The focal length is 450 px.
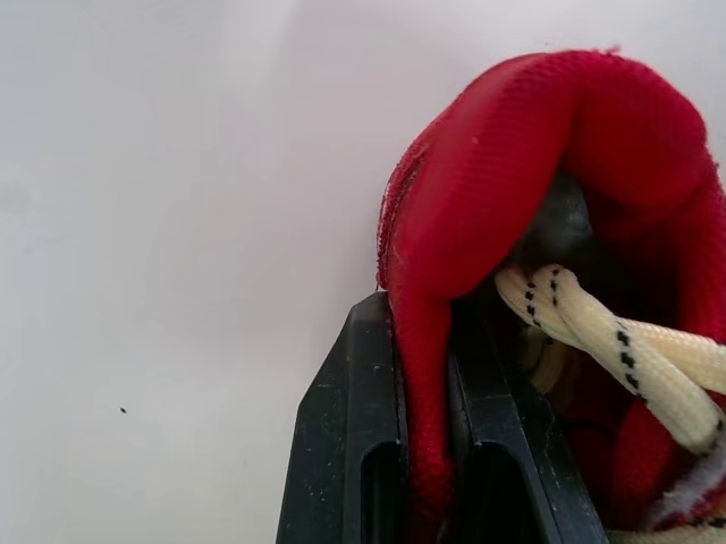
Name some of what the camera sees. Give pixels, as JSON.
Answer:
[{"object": "white lace", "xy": [601, 350]}]

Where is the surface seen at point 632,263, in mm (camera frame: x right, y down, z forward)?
(43, -1, 73)

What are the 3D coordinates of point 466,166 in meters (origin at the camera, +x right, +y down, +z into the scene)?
(0.013, -0.014, 0.058)

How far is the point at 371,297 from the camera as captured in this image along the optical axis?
79 millimetres

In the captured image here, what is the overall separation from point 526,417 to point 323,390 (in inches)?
1.10

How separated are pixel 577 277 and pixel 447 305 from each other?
2.7 centimetres

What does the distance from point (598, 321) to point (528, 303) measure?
0.034 feet

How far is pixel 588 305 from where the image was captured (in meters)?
0.063

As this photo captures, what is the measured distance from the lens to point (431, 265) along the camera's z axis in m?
0.063

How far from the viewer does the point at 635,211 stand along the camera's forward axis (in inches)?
2.61

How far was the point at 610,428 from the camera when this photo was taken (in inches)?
2.83

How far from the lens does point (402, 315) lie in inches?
2.60

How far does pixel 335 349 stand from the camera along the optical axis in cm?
7.0

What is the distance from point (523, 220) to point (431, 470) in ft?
0.120

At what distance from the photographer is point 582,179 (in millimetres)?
67
